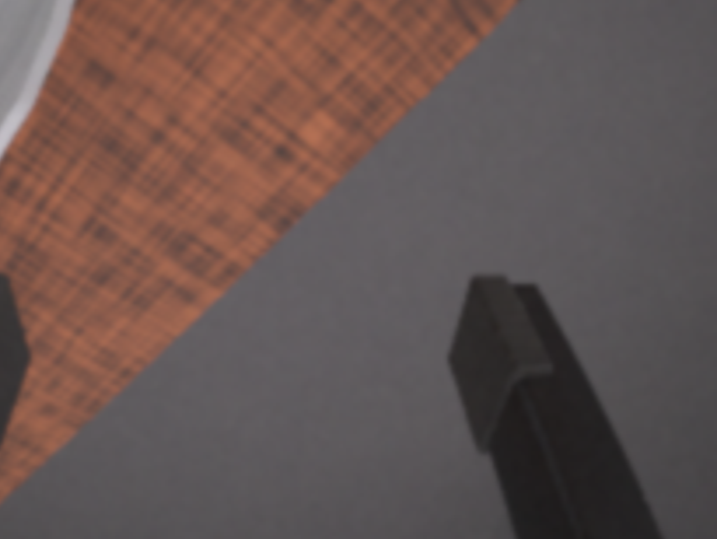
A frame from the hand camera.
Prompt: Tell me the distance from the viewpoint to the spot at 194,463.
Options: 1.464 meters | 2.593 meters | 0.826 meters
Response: 1.464 meters

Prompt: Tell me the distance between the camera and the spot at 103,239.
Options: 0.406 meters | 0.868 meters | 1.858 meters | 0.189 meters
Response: 0.189 meters

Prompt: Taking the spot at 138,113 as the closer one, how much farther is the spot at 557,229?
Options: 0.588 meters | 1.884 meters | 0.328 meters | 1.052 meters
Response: 1.052 meters

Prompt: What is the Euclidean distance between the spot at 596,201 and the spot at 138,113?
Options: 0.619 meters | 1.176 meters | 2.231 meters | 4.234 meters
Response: 1.176 meters

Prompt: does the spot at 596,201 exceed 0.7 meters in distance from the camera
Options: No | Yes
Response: Yes

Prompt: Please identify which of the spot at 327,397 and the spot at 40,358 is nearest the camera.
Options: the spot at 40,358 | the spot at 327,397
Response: the spot at 40,358

